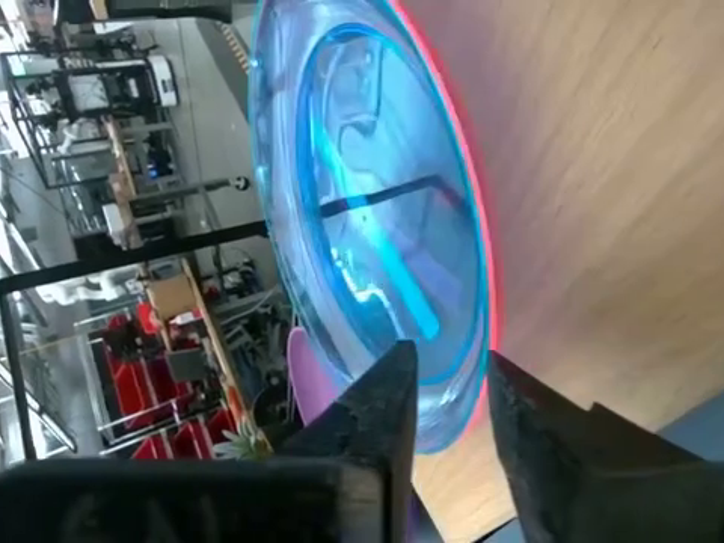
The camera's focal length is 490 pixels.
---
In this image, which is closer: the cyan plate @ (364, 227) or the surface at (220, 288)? the cyan plate @ (364, 227)
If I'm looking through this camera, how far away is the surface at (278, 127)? 19.1cm
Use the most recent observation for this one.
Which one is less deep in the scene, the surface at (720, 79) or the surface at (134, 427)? the surface at (720, 79)
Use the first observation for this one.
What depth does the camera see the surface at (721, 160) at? 6.8cm
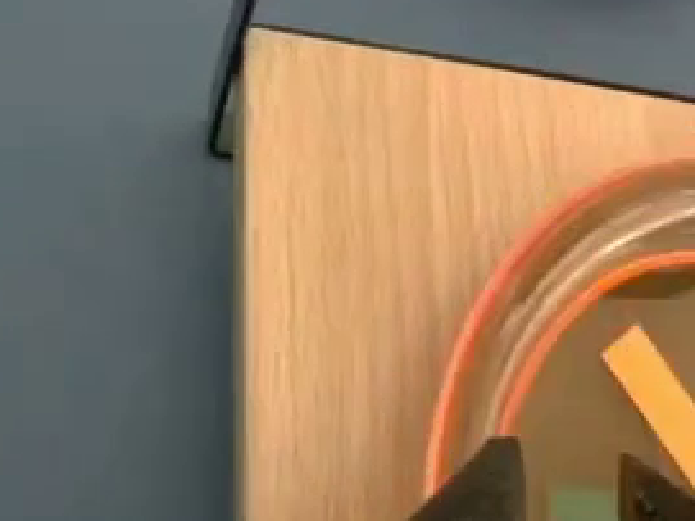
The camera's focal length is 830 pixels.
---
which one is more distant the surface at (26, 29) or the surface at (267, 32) the surface at (26, 29)
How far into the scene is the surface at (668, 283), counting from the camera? 17.0cm
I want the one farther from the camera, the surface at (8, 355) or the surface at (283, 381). the surface at (8, 355)
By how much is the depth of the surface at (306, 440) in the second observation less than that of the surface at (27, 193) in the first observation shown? 422.3cm
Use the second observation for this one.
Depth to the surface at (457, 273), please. 16.3cm
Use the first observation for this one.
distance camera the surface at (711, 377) 8.1cm
